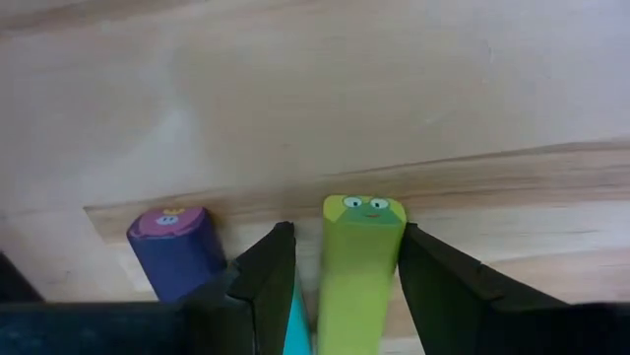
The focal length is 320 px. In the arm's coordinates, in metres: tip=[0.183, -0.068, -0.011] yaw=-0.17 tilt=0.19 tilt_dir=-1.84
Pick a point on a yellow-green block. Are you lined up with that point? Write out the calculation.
Yellow-green block: pixel (359, 250)
Going straight down, the gripper lands at: (347, 236)
Offset right in the picture: about 0.003 m
Offset up in the picture: about 0.005 m (measured in the arm's xy plane; from this camera angle, the point appears below the landing spot)
Picture right, in the arm's axes = (cos(yaw), sin(yaw)) = (cos(-0.17), sin(-0.17)) = (0.986, -0.169)
Picture up, in the arm's axes = (-sin(yaw), cos(yaw)) = (0.169, 0.986)
Move = offset right * picture right + offset up * picture up = 0.003 * (0.986, -0.169) + 0.005 * (0.169, 0.986) = (0.004, 0.004) m
Target = tip + move = (0.183, -0.068) + (0.004, 0.004) = (0.187, -0.064) m
Length of the move = sqrt(0.004^2 + 0.004^2) = 0.006 m
Lined up (within 0.02 m)? 0.006 < 0.02, so yes
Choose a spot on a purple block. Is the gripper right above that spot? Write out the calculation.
Purple block: pixel (176, 246)
Going straight down, the gripper lands at: (347, 236)
Offset right in the picture: about -0.054 m
Offset up in the picture: about 0.004 m
Picture right, in the arm's axes = (cos(yaw), sin(yaw)) = (cos(-0.17), sin(-0.17)) = (0.986, -0.169)
Picture up, in the arm's axes = (-sin(yaw), cos(yaw)) = (0.169, 0.986)
Move = offset right * picture right + offset up * picture up = -0.054 * (0.986, -0.169) + 0.004 * (0.169, 0.986) = (-0.053, 0.013) m
Target = tip + move = (0.183, -0.068) + (-0.053, 0.013) = (0.130, -0.055) m
Length of the move = sqrt((-0.053)^2 + 0.013^2) = 0.055 m
Lined up (within 0.02 m)? 0.055 >= 0.02, so no
